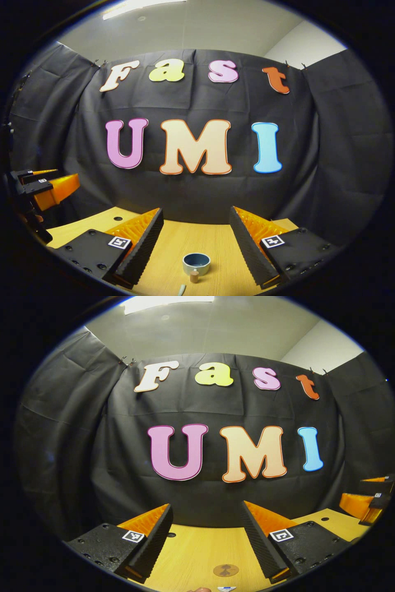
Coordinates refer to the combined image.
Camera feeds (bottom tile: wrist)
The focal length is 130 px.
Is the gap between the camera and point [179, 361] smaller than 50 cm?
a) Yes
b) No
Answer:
b
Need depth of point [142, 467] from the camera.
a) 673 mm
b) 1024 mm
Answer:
a
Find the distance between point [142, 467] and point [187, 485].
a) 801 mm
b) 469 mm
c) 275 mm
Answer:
c
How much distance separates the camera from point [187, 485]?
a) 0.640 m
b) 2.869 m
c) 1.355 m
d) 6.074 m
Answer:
a
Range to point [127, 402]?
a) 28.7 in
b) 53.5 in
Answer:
a
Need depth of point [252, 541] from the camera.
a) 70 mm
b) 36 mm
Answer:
a
